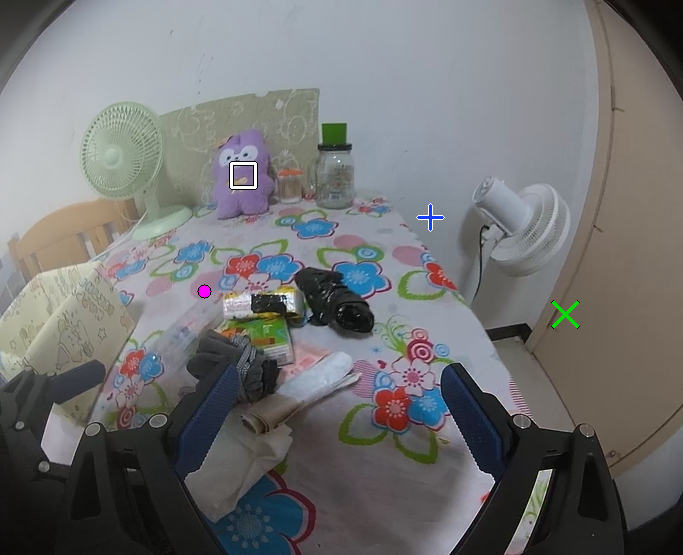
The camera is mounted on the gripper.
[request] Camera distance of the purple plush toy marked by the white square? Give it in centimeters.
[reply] 49.3 cm.
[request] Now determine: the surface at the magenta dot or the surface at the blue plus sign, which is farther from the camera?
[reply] The surface at the blue plus sign.
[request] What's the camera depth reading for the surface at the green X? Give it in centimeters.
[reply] 85.1 cm.
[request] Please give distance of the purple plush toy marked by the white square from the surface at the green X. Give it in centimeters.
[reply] 131.5 cm.
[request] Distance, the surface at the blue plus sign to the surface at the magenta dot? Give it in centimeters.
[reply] 65.1 cm.
